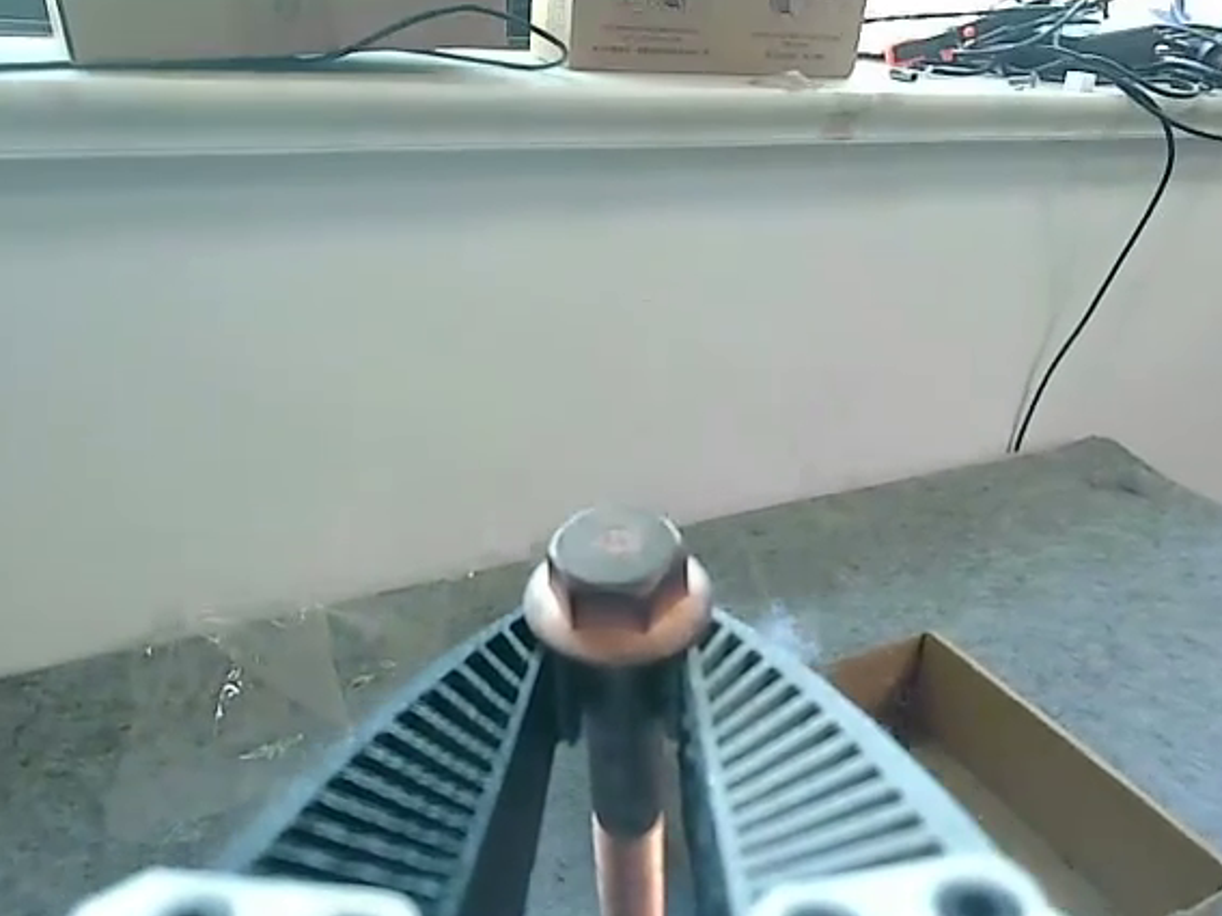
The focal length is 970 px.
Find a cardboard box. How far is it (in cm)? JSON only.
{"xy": [716, 7], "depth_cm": 50.8}
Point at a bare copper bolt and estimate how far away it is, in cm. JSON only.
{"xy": [617, 598], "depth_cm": 10.2}
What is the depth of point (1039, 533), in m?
0.63
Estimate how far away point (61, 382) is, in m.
0.42
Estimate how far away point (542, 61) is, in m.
0.50
